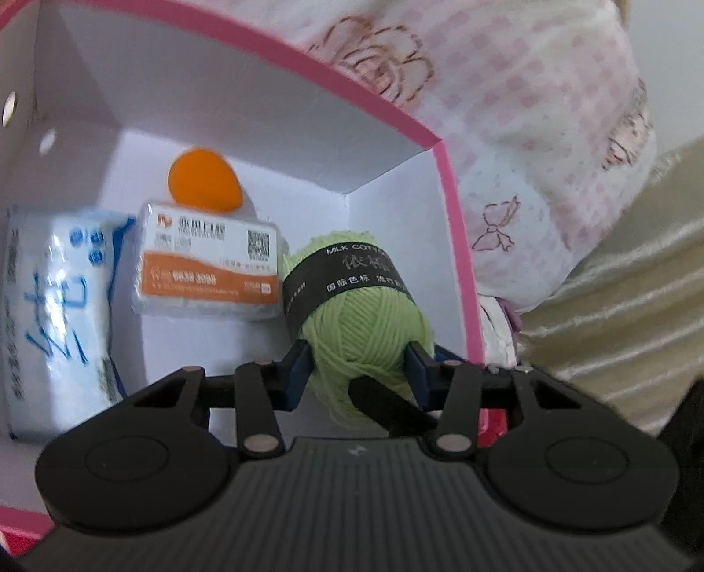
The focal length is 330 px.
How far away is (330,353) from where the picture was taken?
0.14m

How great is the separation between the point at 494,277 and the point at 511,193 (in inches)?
4.52

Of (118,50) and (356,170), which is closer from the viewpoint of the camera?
(118,50)

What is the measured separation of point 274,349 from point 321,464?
0.17 metres

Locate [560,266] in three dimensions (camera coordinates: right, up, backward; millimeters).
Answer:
(295, 6, -405)

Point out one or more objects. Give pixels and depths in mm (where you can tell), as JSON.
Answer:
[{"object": "orange-and-white card pack", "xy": [211, 273], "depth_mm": 162}, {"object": "light green yarn ball", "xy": [361, 325], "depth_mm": 147}, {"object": "blue-and-white tissue pack", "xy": [57, 308]}, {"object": "orange ball", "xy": [204, 182], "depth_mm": 170}, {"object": "pink box", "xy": [453, 229], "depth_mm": 211}]

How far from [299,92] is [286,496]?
191 mm

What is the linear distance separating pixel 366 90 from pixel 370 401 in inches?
6.60

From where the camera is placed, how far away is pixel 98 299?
0.12m

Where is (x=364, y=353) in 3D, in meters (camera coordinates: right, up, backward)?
(0.004, -0.037, -0.145)

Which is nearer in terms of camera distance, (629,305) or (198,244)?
(198,244)

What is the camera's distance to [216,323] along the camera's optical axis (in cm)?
18.7

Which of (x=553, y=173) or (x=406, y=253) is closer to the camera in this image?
(x=406, y=253)

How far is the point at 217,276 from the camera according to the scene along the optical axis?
0.16 metres

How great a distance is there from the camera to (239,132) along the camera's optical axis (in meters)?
0.20

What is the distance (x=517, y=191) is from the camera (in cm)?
31.2

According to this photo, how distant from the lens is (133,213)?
0.544ft

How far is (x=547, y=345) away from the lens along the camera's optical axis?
70.2cm
